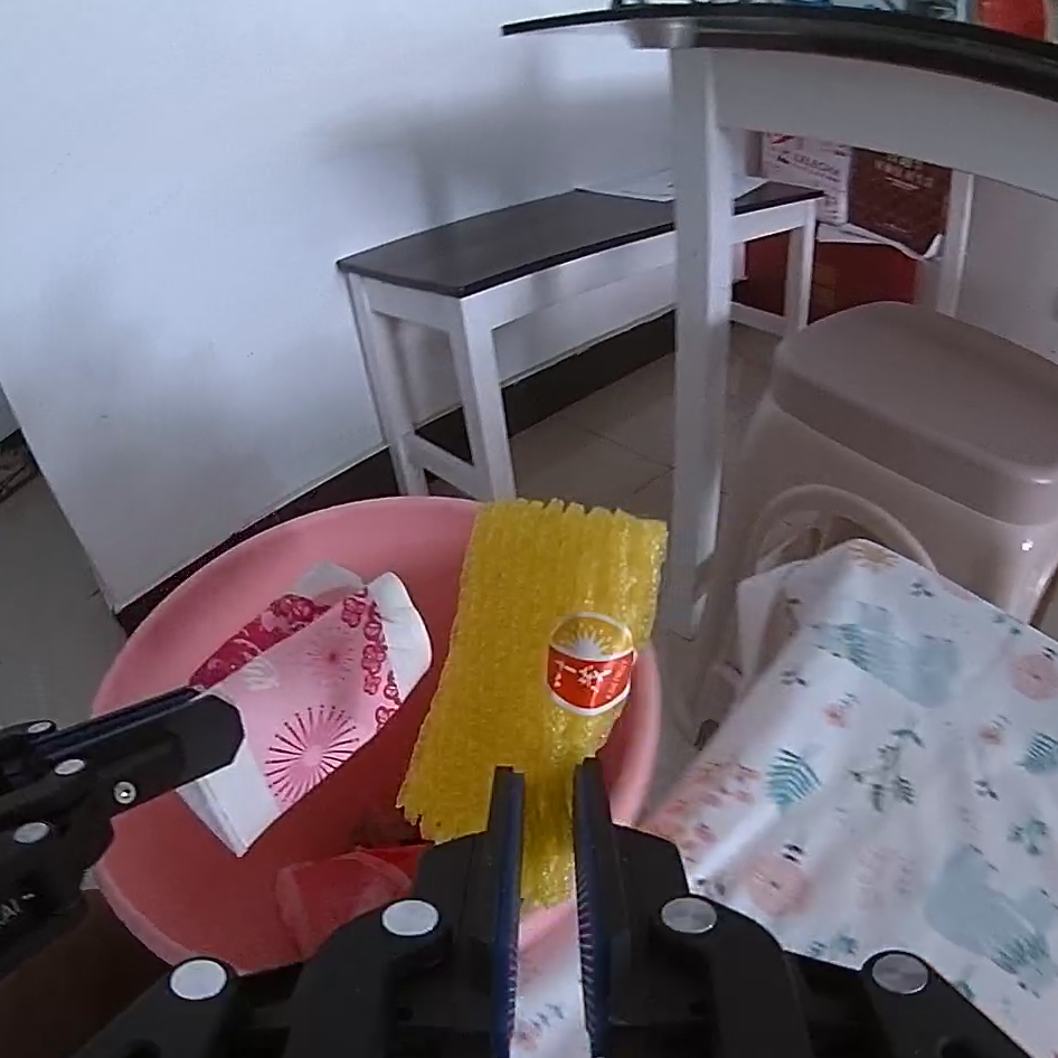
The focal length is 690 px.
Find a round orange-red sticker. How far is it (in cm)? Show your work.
Pixel: (587, 649)
Endpoints: (579, 713), (599, 614)
Size in the image = sqrt((599 - 579)**2 + (713 - 614)**2) = 101 px
Actual size ~ 1.8 cm
Distance = focal length * actual size / size in the image = 690 * 1.8 / 101 = 12.3 cm
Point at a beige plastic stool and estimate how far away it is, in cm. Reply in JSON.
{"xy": [954, 432], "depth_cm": 41.9}
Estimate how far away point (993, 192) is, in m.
1.115
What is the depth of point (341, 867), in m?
0.328
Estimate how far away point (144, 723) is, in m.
0.143
